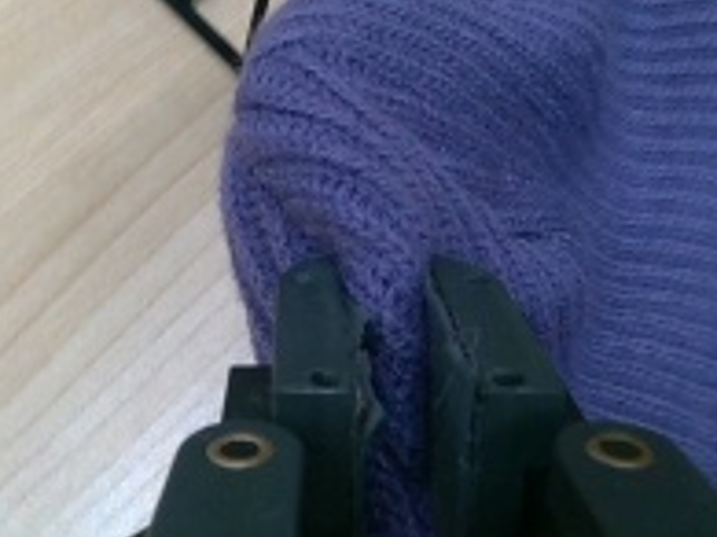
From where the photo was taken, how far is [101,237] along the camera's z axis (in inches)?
8.34

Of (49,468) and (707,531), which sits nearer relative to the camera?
(707,531)

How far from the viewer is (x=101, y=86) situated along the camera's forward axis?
225 millimetres

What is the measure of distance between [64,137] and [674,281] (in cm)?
16.4

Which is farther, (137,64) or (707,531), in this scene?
(137,64)

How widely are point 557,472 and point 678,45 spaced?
0.166 metres

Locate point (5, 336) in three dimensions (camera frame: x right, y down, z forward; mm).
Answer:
(-94, 18, 205)

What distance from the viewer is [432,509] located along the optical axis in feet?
0.308

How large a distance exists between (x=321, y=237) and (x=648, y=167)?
11.4 cm

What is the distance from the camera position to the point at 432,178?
12.5 centimetres

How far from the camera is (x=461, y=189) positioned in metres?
0.131

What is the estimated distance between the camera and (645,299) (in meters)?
0.189

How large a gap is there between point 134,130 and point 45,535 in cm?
11.0

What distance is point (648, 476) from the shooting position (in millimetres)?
69

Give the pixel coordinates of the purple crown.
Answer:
[402, 115]

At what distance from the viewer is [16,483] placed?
0.635ft

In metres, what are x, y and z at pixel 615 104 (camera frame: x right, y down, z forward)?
(0.062, -0.040, 0.198)

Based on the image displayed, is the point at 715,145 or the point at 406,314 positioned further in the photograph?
the point at 715,145
